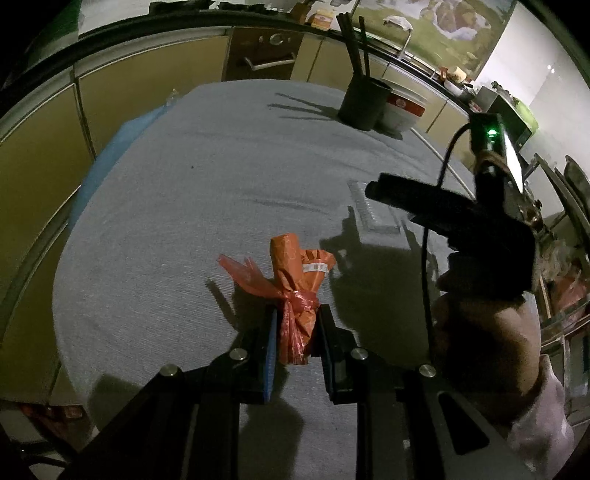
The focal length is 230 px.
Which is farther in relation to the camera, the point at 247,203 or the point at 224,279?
the point at 247,203

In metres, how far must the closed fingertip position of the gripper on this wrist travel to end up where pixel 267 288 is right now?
0.022

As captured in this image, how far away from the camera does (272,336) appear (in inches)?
3.61

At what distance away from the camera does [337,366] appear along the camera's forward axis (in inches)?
2.84

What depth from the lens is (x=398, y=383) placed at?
2.50 inches

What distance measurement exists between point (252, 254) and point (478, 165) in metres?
0.182

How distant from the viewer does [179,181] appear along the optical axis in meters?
0.197

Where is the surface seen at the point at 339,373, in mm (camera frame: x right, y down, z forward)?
(16, 42, 70)

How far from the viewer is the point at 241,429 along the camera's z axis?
111mm

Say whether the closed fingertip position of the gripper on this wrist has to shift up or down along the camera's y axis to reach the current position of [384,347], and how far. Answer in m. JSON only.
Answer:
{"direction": "down", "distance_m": 0.044}

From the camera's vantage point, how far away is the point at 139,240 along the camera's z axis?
15.6cm

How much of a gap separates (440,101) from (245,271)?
1.560m

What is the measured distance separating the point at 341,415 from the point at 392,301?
0.367ft

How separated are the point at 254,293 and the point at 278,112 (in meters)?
0.325

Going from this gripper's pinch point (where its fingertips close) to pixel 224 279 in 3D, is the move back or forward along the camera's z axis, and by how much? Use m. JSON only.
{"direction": "forward", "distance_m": 0.032}

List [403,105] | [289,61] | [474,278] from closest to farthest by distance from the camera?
1. [474,278]
2. [403,105]
3. [289,61]

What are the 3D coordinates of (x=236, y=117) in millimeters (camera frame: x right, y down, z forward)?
(-86, -202, 286)

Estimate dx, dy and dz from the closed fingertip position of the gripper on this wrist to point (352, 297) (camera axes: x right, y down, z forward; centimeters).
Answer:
(4.9, 0.3, 5.3)

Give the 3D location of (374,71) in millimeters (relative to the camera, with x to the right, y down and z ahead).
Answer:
(488, -1101, 977)

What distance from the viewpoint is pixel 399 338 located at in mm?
175

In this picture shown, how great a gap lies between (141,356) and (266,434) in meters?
0.099

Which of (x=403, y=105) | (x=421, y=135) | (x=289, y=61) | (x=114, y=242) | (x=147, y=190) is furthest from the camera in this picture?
(x=289, y=61)

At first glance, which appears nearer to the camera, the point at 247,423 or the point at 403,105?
the point at 247,423

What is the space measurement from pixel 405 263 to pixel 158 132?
1.127 ft

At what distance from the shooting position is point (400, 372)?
6.8cm

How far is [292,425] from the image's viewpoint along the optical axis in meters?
0.120

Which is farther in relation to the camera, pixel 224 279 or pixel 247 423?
pixel 224 279
